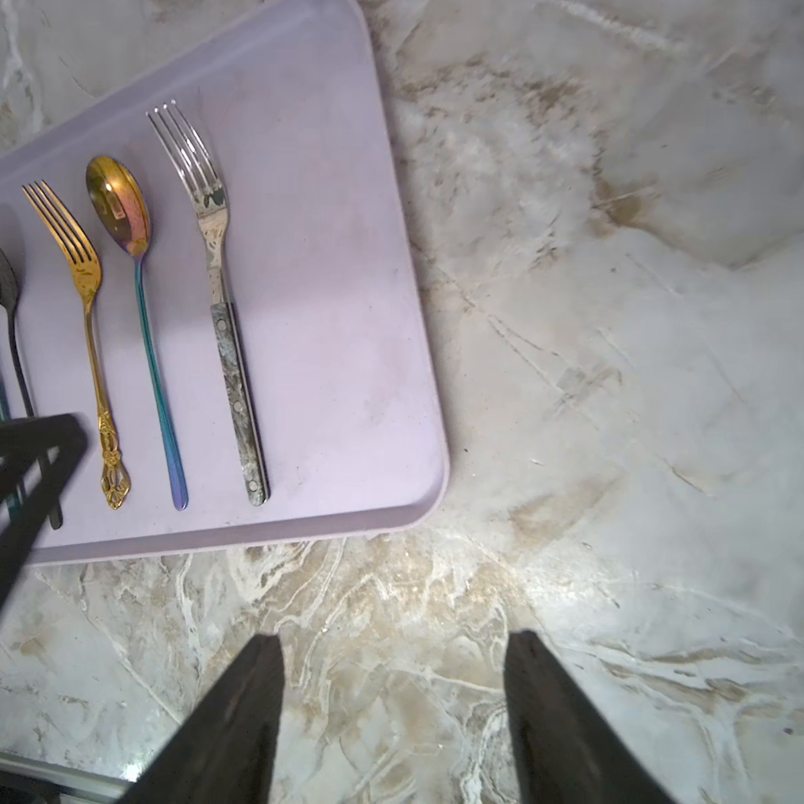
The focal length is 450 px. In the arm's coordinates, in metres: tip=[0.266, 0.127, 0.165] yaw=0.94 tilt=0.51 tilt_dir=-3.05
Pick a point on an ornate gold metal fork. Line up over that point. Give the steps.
Ornate gold metal fork: at (81, 255)
Going straight down, the gripper lands at: (498, 478)
Error right in the picture ≈ -0.274 m
Error up in the picture ≈ 0.119 m
Picture right, in the arm's axes = (cos(yaw), sin(yaw)) = (cos(0.94), sin(0.94)) = (0.590, 0.808)
Picture up, in the arm's axes = (-sin(yaw), cos(yaw)) = (-0.808, 0.590)
Move = error right · picture right + error up · picture up = -0.274 · (0.590, 0.808) + 0.119 · (-0.808, 0.590) = (-0.258, -0.151) m
Goal = tip + move = (0.266, 0.127) + (-0.258, -0.151) = (0.008, -0.024) m
Distance to move = √((-0.258)² + (-0.151)²) = 0.299 m
Lined up before moving (within 0.02 m)? 0.299 ≥ 0.02, so no
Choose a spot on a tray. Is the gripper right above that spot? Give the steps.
Tray: at (278, 88)
Going straight down, the gripper lands at: (498, 478)
Error right in the picture ≈ -0.124 m
Error up in the picture ≈ 0.197 m
Picture right, in the arm's axes = (cos(yaw), sin(yaw)) = (cos(0.94), sin(0.94)) = (0.590, 0.808)
Picture up, in the arm's axes = (-sin(yaw), cos(yaw)) = (-0.808, 0.590)
Move = error right · picture right + error up · picture up = -0.124 · (0.590, 0.808) + 0.197 · (-0.808, 0.590) = (-0.232, 0.016) m
Goal = tip + move = (0.266, 0.127) + (-0.232, 0.016) = (0.034, 0.143) m
Distance to move = √((-0.232)² + 0.016²) = 0.233 m
Lined up (within 0.02 m)? 0.233 ≥ 0.02, so no
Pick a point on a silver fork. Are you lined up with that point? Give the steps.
Silver fork: at (184, 146)
Going straight down, the gripper lands at: (498, 478)
Error right in the picture ≈ -0.189 m
Error up in the picture ≈ 0.176 m
Picture right, in the arm's axes = (cos(yaw), sin(yaw)) = (cos(0.94), sin(0.94)) = (0.590, 0.808)
Picture up, in the arm's axes = (-sin(yaw), cos(yaw)) = (-0.808, 0.590)
Move = error right · picture right + error up · picture up = -0.189 · (0.590, 0.808) + 0.176 · (-0.808, 0.590) = (-0.254, -0.049) m
Goal = tip + move = (0.266, 0.127) + (-0.254, -0.049) = (0.012, 0.078) m
Distance to move = √((-0.254)² + (-0.049)²) = 0.259 m
Lined up (within 0.02 m)? 0.259 ≥ 0.02, so no
